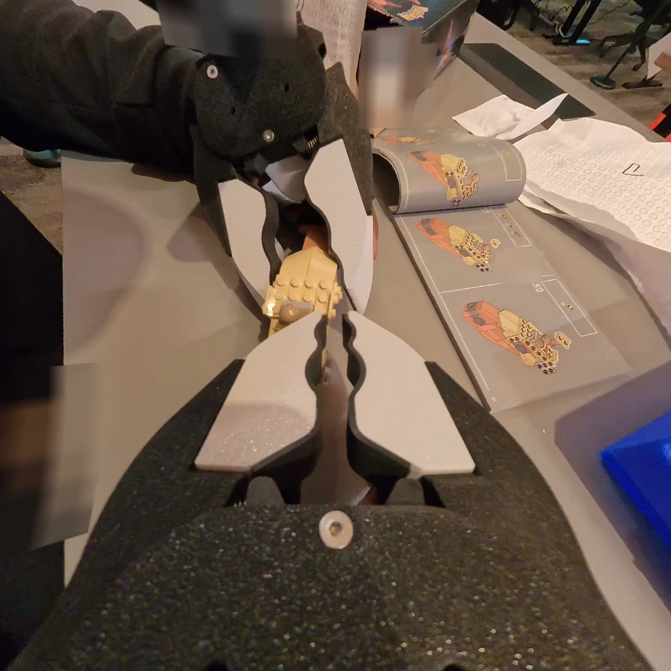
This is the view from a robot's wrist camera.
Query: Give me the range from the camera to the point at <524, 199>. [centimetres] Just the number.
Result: 29.9
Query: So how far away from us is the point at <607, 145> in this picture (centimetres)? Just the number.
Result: 31.5
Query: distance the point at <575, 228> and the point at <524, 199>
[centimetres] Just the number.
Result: 5.8
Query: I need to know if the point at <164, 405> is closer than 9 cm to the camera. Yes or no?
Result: no
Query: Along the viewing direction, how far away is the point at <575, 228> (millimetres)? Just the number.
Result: 289
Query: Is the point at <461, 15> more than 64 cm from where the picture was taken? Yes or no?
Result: no
